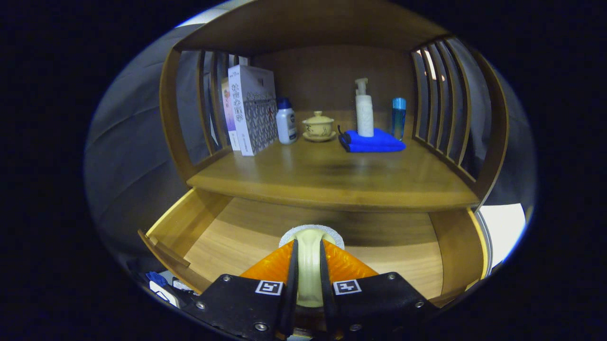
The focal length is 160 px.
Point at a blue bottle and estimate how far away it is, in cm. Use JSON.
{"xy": [399, 103], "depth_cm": 28.8}
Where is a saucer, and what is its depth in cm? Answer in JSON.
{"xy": [317, 139], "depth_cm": 37.1}
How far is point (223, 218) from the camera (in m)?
0.308
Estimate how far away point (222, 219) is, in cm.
30.5
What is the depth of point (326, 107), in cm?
43.2
